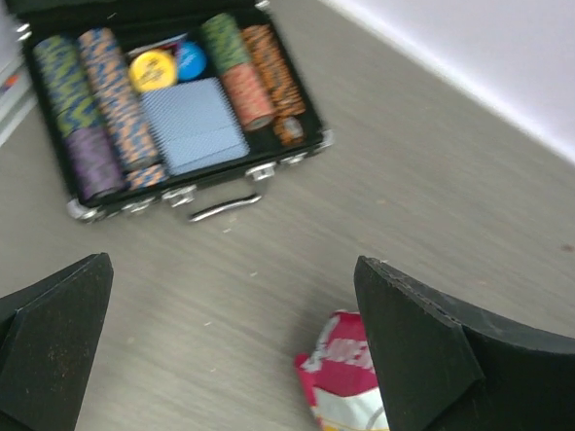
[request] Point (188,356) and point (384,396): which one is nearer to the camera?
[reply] Point (384,396) is closest.
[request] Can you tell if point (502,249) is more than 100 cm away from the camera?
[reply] No.
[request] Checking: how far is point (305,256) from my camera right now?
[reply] About 48.7 cm from the camera.
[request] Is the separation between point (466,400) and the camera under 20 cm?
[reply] Yes.
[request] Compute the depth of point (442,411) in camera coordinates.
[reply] Depth: 9.3 cm.
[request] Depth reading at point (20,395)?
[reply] 8.2 cm from the camera.
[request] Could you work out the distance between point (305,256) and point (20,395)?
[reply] Somewhere around 41.2 cm.
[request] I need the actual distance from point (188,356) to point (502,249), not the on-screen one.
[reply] The distance is about 44.7 cm.
